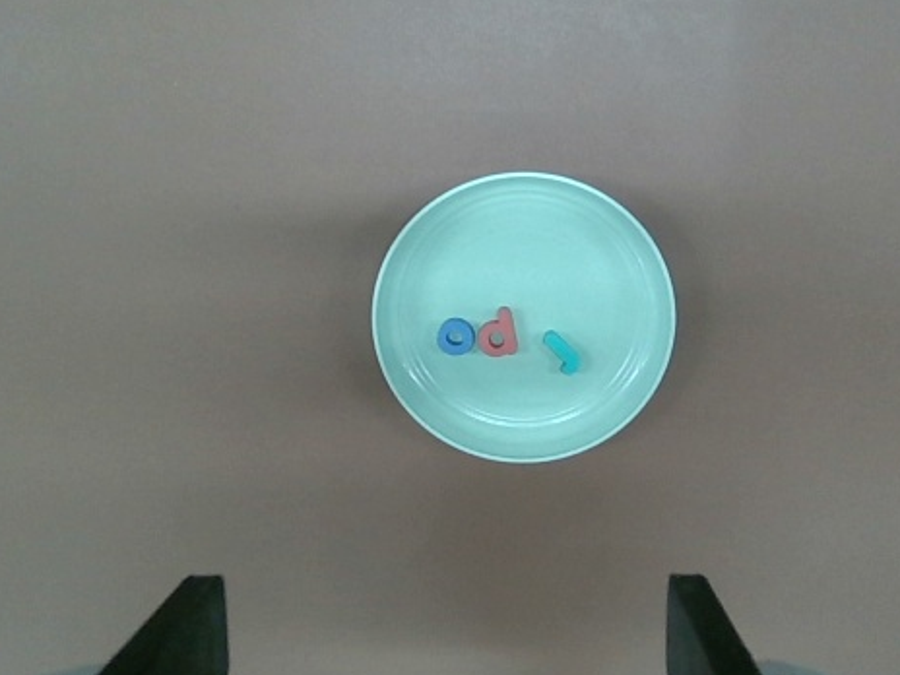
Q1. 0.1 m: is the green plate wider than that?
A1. yes

